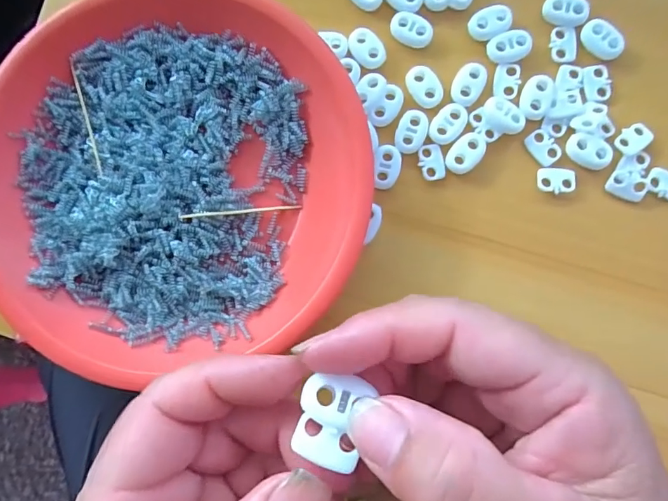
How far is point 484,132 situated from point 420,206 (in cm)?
4.9

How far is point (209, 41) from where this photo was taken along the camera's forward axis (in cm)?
23.8

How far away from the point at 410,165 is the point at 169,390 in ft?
0.536

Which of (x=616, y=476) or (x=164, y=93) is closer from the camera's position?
(x=616, y=476)

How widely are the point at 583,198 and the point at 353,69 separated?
13.4 cm

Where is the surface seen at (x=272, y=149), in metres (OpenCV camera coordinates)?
(-0.031, -0.051, 0.239)

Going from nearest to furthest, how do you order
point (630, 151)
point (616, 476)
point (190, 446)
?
point (616, 476) < point (190, 446) < point (630, 151)

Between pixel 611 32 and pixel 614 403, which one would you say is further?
pixel 611 32

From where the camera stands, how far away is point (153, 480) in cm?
12.6

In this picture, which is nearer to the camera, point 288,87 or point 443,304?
point 443,304

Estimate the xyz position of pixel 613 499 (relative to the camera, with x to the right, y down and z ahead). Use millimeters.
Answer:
(64, 57, 107)

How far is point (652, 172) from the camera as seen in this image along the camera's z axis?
0.765 ft

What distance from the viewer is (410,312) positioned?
0.121 m

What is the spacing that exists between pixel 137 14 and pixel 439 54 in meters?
0.154

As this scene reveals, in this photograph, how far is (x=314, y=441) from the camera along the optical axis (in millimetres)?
124

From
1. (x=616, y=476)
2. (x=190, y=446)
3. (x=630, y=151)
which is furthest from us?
(x=630, y=151)

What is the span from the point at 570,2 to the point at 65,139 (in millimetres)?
269

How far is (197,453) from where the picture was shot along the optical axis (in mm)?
135

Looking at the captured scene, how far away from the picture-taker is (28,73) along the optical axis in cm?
23.3

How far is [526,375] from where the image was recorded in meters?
0.115

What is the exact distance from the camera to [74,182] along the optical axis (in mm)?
240

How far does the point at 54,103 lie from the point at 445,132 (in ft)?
0.654

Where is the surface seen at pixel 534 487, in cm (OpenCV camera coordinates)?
(4.4, 5.2, 10.3)
